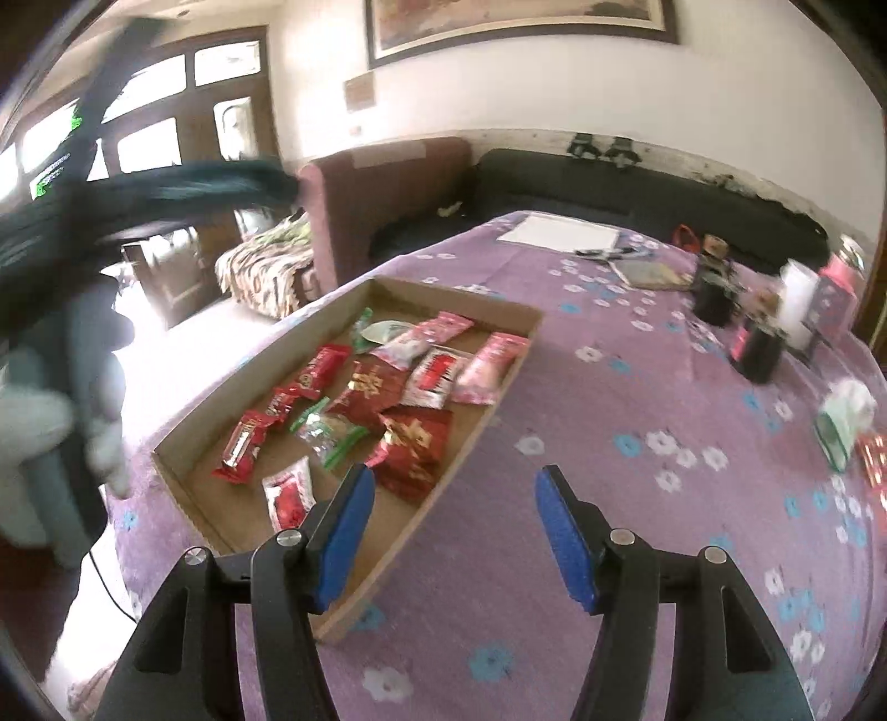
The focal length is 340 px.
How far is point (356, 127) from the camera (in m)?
1.937
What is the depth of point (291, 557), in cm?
6.5
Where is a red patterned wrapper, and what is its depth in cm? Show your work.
Pixel: (404, 461)
Opposite edges: (377, 444), (441, 459)
Size in pixels = √((441 - 377)² + (459 - 444)²) = 66 px
True size ≈ 4.1 cm
Distance = focal length × true size / size in pixels = 340 × 4.1 / 66 = 21.1 cm
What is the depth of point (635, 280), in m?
0.417
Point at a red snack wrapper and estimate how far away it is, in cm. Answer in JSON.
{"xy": [238, 456], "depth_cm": 20.8}
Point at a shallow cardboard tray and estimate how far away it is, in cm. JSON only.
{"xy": [229, 514], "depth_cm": 19.1}
